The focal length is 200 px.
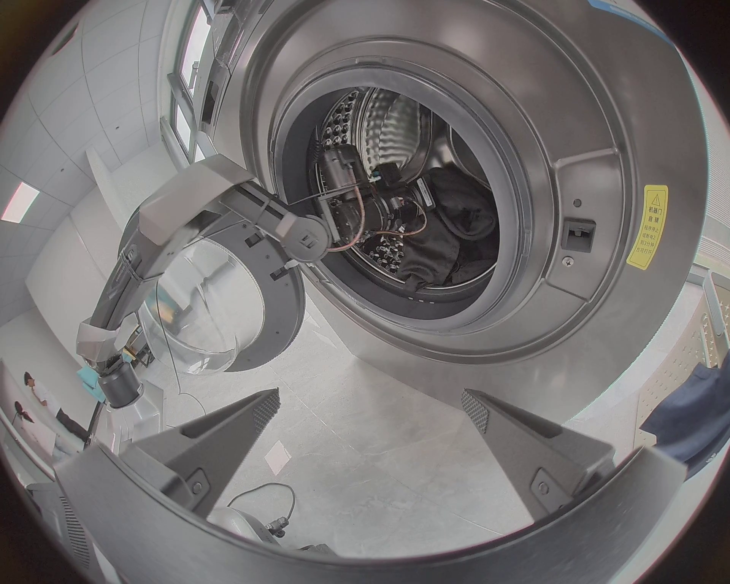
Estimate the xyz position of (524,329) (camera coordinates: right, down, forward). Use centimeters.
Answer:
(15.4, 3.7, 15.9)

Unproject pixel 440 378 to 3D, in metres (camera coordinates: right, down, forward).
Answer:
(0.142, 0.166, 0.342)

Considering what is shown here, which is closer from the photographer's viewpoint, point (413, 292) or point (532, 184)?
point (532, 184)

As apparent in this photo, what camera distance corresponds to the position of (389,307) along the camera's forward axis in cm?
32.6

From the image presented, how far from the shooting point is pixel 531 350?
0.541 feet

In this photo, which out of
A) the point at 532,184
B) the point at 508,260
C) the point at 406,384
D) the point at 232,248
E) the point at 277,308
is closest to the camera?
the point at 532,184

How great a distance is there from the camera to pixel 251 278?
341 millimetres

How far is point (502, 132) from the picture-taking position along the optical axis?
0.08 meters

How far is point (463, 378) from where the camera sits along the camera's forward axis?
0.960ft

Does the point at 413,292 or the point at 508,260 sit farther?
the point at 413,292

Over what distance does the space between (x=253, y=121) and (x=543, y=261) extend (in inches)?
13.73

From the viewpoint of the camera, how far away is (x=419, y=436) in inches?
14.38

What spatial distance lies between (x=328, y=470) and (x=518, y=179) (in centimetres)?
57.5

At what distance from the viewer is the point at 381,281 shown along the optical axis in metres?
0.36

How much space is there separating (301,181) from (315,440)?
56.8 cm

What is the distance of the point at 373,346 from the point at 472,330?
27.3 centimetres

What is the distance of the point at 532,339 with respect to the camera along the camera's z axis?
0.16m

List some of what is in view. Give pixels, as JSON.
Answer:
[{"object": "black garment", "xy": [448, 219]}, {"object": "open door", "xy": [205, 304]}]
